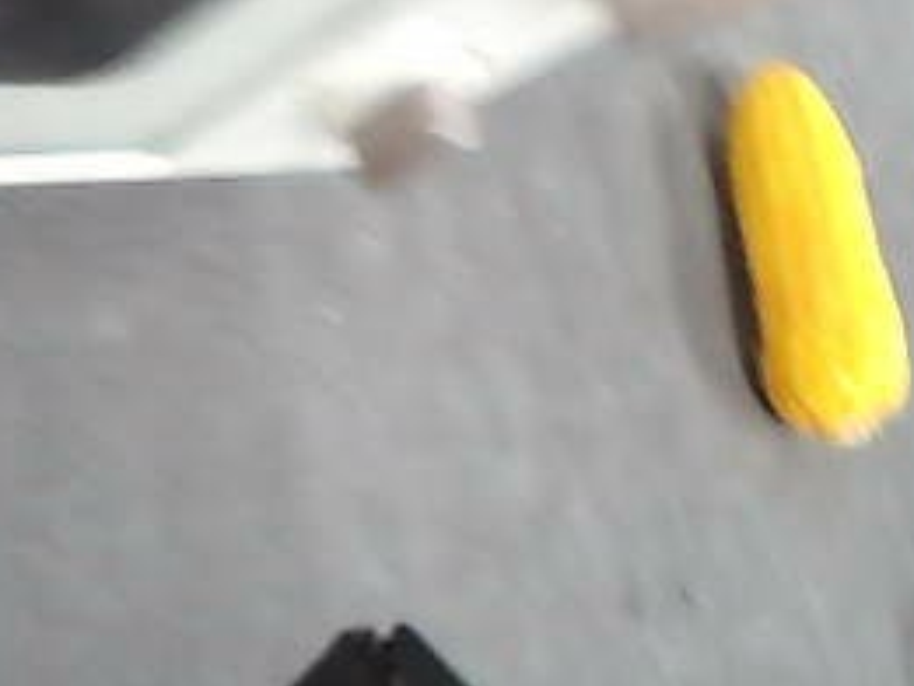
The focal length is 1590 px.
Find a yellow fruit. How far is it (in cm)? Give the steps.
Pixel: (835, 355)
Opposite edges: (785, 65), (847, 441)
Span in pixels = √((847 − 785)² + (441 − 65)²) = 381 px
Actual span ≈ 13.0 cm
Depth = focal length × actual span / span in pixels = 1590 × 13.0 / 381 = 54.3 cm
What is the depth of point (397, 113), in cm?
32.6
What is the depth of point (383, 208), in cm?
43.4
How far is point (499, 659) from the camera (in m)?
0.415
